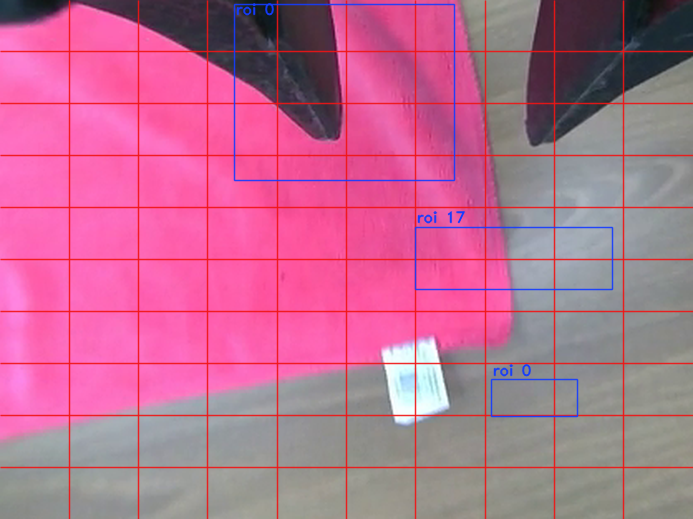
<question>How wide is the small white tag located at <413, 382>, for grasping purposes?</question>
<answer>Around 1 inch.</answer>
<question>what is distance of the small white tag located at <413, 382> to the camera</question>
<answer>Around 12 inches.</answer>
